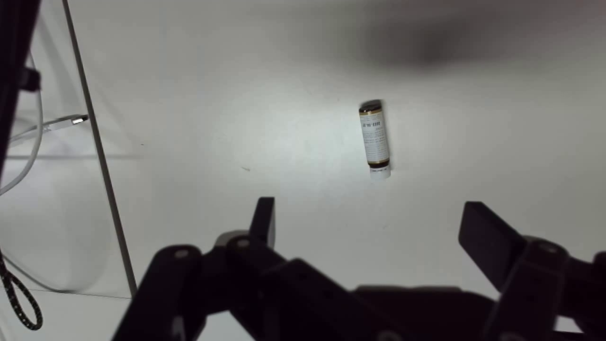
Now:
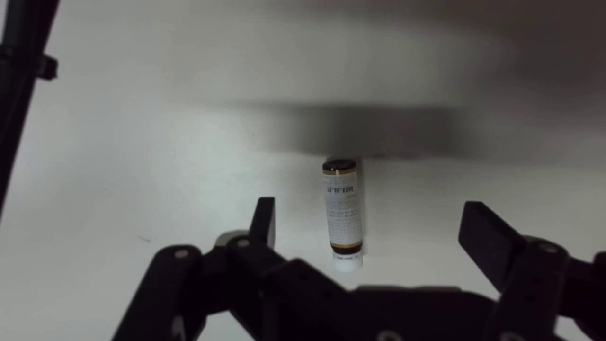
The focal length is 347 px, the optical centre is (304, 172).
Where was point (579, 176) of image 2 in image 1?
[546, 101]
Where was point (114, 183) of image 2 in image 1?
[225, 133]
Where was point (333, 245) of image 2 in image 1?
[369, 162]
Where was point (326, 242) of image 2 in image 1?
[365, 161]
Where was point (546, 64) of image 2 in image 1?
[515, 21]
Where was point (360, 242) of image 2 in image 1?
[387, 159]
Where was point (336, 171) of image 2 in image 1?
[368, 112]
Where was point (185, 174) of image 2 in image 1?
[268, 123]
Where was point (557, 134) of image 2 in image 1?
[528, 71]
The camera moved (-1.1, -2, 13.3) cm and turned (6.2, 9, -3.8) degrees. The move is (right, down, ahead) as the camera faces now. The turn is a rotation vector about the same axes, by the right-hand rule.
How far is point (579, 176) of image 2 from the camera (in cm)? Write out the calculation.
Match in image 1: (546, 101)
Lens distortion: small
Corrected for the turn = (546, 101) rotated by (-6.2, -9, 3.8) degrees = (472, 157)
Parallax in x = 472 - 579 = -107 px
Pixels from centre = 472 - 304 = 168 px
Depth = (focal length * move right - pixels from centre * move ahead) / parallax = (347 * (-1.1) - 168 * 13.3) / (-107) = (-381.7 - 2234.4) / (-107) = -2616.1 / (-107) = 24.4 cm
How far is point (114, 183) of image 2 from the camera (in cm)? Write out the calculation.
Match in image 1: (225, 133)
Lens distortion: small
Corrected for the turn = (225, 133) rotated by (-6.2, -9, 3.8) degrees = (168, 163)
Parallax in x = 168 - 114 = 54 px
Pixels from centre = 168 - 304 = -136 px
Depth = (focal length * move right - pixels from centre * move ahead) / parallax = (347 * (-1.1) - (-136) * 13.3) / 54 = (-381.7 - (-1808.8)) / 54 = 1427.1 / 54 = 26.4 cm
